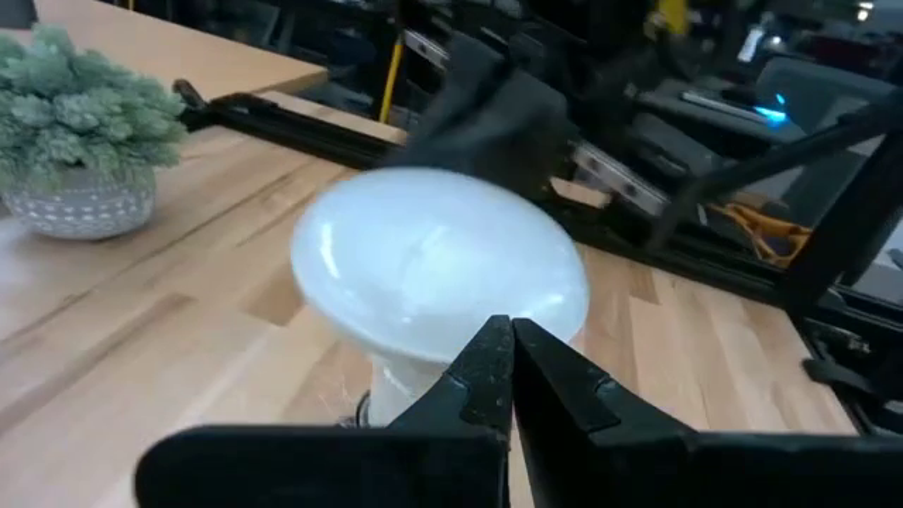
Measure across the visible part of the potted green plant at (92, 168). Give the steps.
True size ≈ 12.9 cm
Opposite edges: (92, 51), (92, 237)
Size in pixels = 237 - 51 = 186 px
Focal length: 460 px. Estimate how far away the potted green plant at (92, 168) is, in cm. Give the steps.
Depth = focal length × true size / size in pixels = 460 × 12.9 / 186 = 31.9 cm
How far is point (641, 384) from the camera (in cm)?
35.4
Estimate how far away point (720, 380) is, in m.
0.382
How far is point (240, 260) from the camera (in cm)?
37.1
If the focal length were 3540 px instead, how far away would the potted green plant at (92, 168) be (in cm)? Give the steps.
Depth = focal length × true size / size in pixels = 3540 × 12.9 / 186 = 245.5 cm
